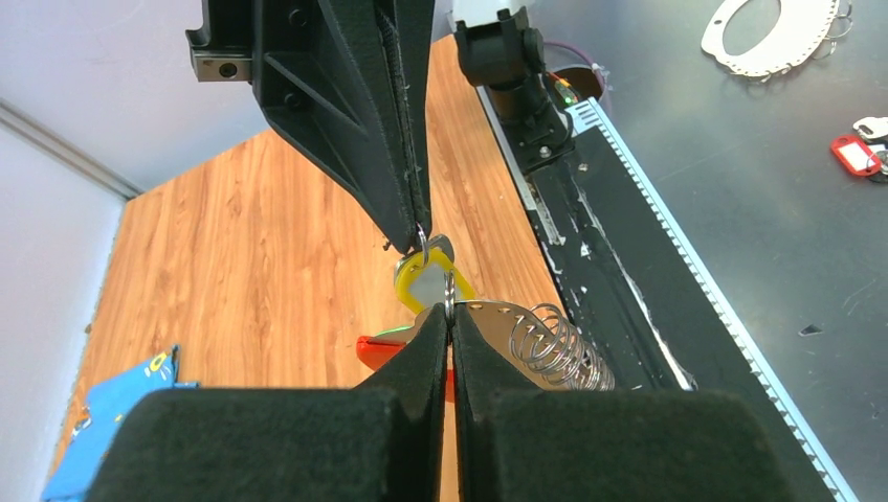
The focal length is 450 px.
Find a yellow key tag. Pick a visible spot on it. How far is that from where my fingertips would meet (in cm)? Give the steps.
Where the fingertips would meet: pixel (449, 311), depth ≈ 14.9 cm
Yellow key tag: pixel (420, 281), depth ≈ 15.4 cm
Ahead = object depth - fingertip depth = 15.4 - 14.9 = 0.5 cm
Right of the fingertips ≈ -1.0 cm
Down from the fingertips ≈ -1.0 cm
Total distance = √(ahead² + right² + down²) = √(0.5² + (-1.0)² + (-1.0)²) = 1.5 cm
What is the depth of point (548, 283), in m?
0.464
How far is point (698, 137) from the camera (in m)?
0.480
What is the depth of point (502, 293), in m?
0.478
